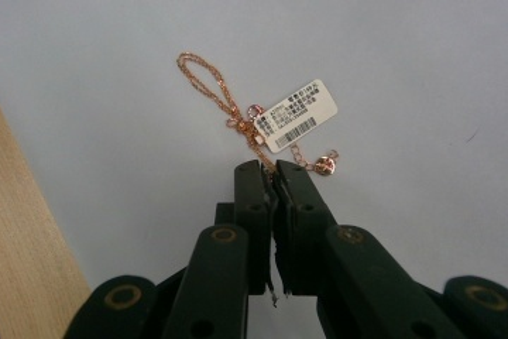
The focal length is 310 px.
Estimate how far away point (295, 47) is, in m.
0.119
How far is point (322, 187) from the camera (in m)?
0.115
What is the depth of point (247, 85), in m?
0.119
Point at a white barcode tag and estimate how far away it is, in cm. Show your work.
Pixel: (304, 110)
Opposite edges: (262, 138), (329, 93)
Size in pixels = √((329 − 262)² + (138 − 93)²) = 81 px
Physical size ≈ 3.1 cm
Distance = focal length × physical size ÷ size in pixels = 310 × 3.1 ÷ 81 = 11.9 cm
